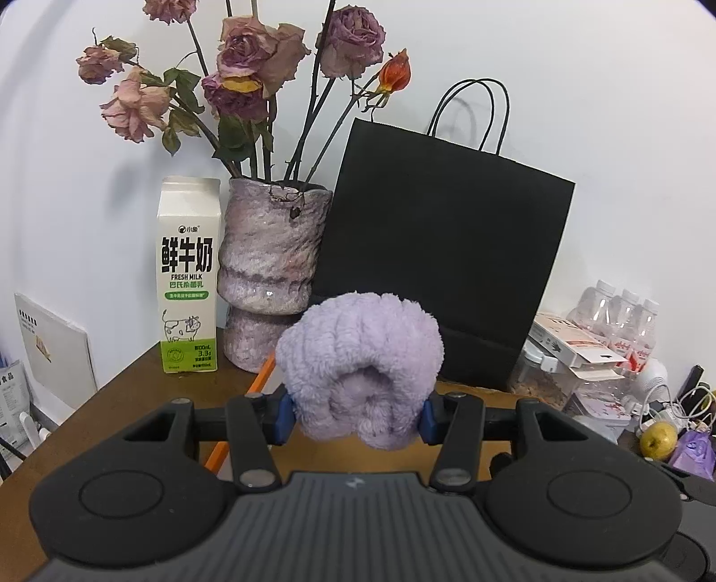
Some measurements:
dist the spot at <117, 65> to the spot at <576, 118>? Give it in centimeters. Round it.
62 cm.
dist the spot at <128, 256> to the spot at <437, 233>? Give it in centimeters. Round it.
54 cm.
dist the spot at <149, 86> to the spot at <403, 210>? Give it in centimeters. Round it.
29 cm.
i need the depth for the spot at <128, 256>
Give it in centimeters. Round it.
51 cm.
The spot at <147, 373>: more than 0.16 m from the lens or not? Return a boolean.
True
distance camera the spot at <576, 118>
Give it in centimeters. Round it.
36 cm.
